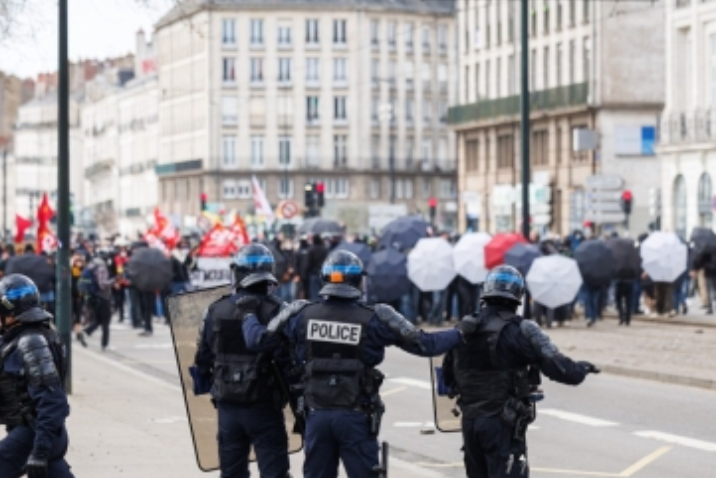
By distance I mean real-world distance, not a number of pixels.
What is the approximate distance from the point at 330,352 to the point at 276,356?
0.39 meters

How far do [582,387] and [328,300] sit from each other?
615 inches

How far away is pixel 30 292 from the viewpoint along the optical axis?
391 inches

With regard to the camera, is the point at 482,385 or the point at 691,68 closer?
the point at 482,385

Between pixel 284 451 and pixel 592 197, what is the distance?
34074mm

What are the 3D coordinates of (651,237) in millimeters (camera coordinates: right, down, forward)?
(5140, -35, 39787)

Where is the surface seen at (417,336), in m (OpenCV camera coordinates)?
(0.27, 0.44, 10.23)

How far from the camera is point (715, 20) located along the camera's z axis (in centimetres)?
6912

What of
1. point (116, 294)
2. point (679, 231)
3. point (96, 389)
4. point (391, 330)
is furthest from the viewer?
point (679, 231)

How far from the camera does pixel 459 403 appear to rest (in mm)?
10674

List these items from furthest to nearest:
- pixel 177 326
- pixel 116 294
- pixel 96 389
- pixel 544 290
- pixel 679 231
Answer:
pixel 679 231 > pixel 116 294 > pixel 544 290 > pixel 96 389 > pixel 177 326

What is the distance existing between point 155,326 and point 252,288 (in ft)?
110

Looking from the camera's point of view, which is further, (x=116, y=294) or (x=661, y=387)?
(x=116, y=294)

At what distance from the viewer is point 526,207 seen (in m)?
40.8

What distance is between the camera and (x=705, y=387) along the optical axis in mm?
25120

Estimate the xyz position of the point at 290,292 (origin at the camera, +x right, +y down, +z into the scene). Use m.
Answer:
(-1.32, 1.05, 44.49)

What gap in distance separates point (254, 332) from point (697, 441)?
899 cm

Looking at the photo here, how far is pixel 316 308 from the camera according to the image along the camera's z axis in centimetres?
1037

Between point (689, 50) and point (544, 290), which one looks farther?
point (689, 50)

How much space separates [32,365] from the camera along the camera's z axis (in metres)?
9.73

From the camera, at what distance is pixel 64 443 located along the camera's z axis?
9.83 m

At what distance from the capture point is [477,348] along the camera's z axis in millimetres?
10580

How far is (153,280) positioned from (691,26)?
3496cm
